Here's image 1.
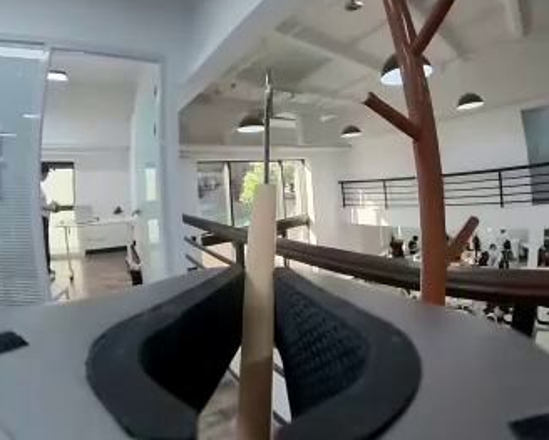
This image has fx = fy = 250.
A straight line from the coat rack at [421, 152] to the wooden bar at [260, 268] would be 0.9 ft long.
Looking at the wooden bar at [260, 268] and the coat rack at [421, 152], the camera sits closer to the wooden bar.
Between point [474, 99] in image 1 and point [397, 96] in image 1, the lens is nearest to point [474, 99] in image 1.
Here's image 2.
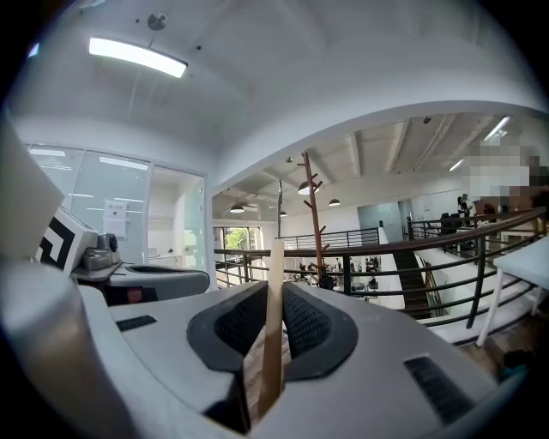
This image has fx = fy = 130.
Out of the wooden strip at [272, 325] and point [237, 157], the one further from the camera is point [237, 157].
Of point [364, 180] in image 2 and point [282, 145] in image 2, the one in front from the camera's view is point [282, 145] in image 2.
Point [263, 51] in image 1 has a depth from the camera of 12.0 ft.
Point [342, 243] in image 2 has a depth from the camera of 20.6 ft.
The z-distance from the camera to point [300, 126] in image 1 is 19.1 ft.
